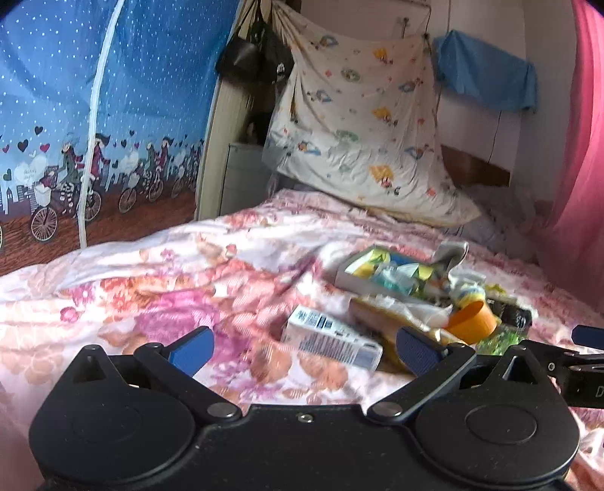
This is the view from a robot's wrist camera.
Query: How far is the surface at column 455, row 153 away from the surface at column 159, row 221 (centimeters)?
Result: 193.0
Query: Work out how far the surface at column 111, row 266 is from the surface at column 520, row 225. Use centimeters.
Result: 172.4
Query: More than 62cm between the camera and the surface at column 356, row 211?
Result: Yes.
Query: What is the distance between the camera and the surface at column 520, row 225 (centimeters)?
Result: 122.6
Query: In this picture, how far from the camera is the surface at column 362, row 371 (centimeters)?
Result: 29.3
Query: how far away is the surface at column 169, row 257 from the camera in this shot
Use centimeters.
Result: 40.0
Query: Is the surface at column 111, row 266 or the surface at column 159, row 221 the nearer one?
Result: surface at column 111, row 266
